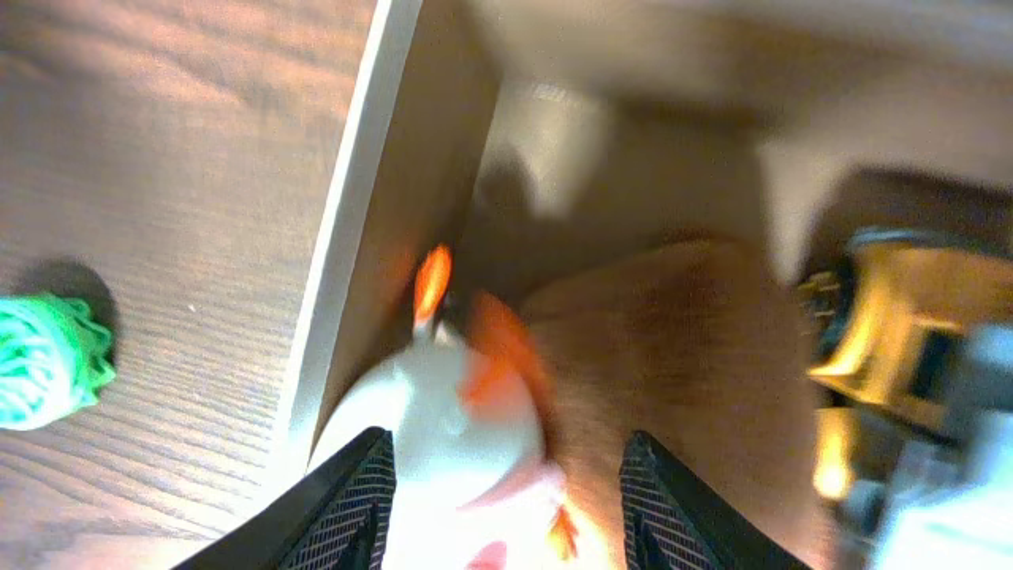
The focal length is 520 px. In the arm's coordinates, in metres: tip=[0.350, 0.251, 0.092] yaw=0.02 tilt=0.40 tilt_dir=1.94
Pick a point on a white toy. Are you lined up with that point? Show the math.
White toy: at (459, 428)
Where the gripper would land: (510, 443)
Offset right in the picture: about -0.010 m
Offset up in the picture: about 0.003 m
Picture right, in the arm's axes = (cos(yaw), sin(yaw)) = (cos(0.02), sin(0.02)) = (1.000, 0.020)
Picture up, in the arm's axes = (-sin(yaw), cos(yaw)) = (-0.020, 1.000)
Move = offset right * picture right + offset up * picture up = -0.010 * (1.000, 0.020) + 0.003 * (-0.020, 1.000) = (-0.010, 0.003) m
Goal = tip + move = (0.350, 0.251) + (-0.010, 0.003) = (0.340, 0.254) m
Distance to move = sqrt((-0.010)^2 + 0.003^2) = 0.010 m
Lined up (within 0.02 m)? 0.010 < 0.02, so yes
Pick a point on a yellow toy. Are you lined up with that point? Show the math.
Yellow toy: at (887, 342)
Where the gripper would land: (510, 443)
Offset right in the picture: about 0.092 m
Offset up in the picture: about 0.019 m
Picture right, in the arm's axes = (cos(yaw), sin(yaw)) = (cos(0.02), sin(0.02)) = (1.000, 0.020)
Picture up, in the arm's axes = (-sin(yaw), cos(yaw)) = (-0.020, 1.000)
Move = offset right * picture right + offset up * picture up = 0.092 * (1.000, 0.020) + 0.019 * (-0.020, 1.000) = (0.092, 0.021) m
Goal = tip + move = (0.350, 0.251) + (0.092, 0.021) = (0.442, 0.272) m
Distance to move = sqrt(0.092^2 + 0.021^2) = 0.094 m
Lined up (within 0.02 m)? 0.094 >= 0.02, so no
